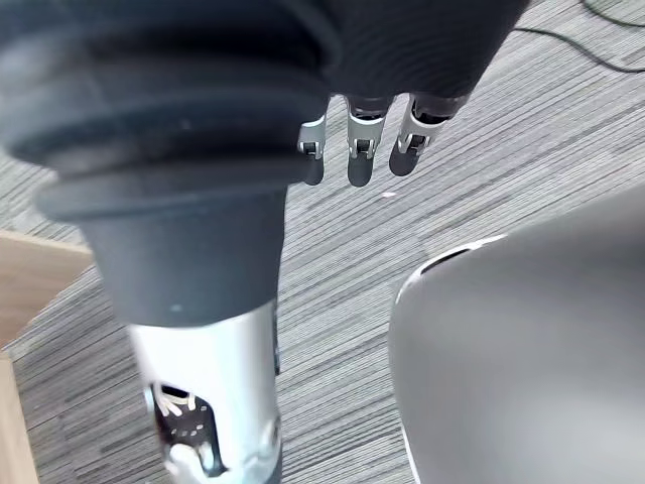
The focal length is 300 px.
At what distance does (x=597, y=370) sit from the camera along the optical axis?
0.12 m

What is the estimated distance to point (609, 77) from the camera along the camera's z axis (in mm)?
562

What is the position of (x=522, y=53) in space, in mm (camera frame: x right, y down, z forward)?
(423, -403, 610)

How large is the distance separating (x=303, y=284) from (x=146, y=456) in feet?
1.77

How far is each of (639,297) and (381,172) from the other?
1.860 feet

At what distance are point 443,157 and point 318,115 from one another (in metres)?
0.65

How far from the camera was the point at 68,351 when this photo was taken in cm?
80.7

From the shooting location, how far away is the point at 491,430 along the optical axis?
14.2 centimetres

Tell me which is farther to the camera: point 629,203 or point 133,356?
point 133,356

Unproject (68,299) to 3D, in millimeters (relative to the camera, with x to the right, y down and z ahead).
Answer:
(-642, 122, 799)

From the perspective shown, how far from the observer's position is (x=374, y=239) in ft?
2.12

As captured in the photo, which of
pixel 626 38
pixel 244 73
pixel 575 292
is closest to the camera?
pixel 244 73

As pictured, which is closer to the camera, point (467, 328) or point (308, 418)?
point (467, 328)

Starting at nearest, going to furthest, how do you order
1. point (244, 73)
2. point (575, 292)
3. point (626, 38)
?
point (244, 73)
point (575, 292)
point (626, 38)

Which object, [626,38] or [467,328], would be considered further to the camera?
[626,38]

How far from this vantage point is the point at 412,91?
8.1 centimetres

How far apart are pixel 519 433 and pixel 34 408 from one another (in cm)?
112.2

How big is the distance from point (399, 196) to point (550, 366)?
1.778ft

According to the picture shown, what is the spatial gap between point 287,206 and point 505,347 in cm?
60.2

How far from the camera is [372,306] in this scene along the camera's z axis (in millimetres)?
632

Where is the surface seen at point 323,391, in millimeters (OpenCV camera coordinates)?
(20, 286, 632)

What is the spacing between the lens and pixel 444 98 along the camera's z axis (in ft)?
0.30

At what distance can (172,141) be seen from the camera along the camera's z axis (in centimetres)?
4.3
